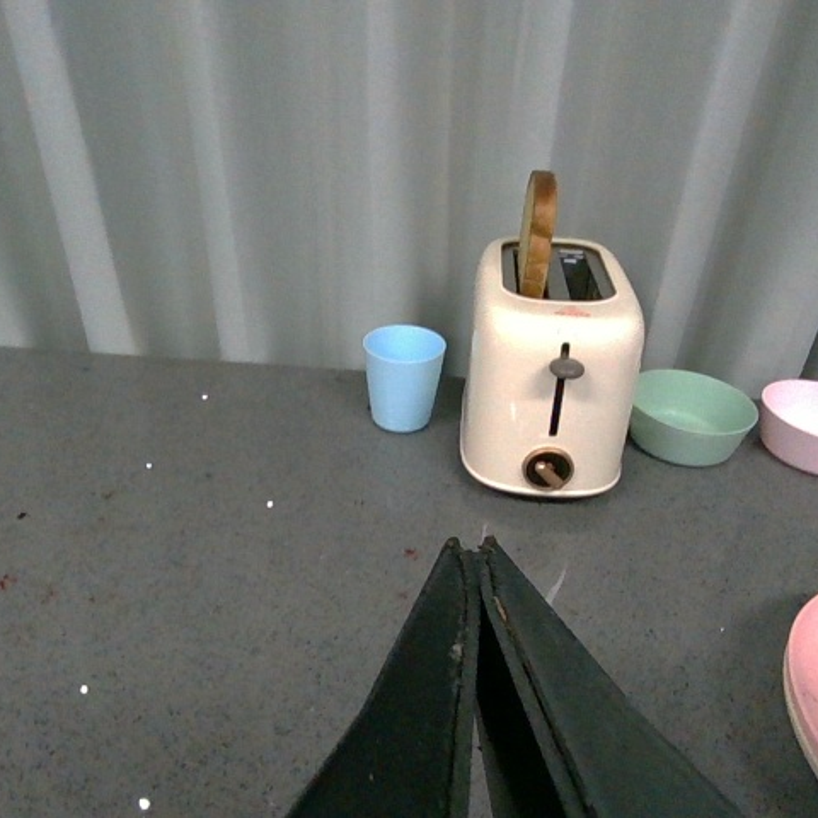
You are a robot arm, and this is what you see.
Input: Grasp planning: width of the toaster at (554, 358)?
Output: about 125 mm
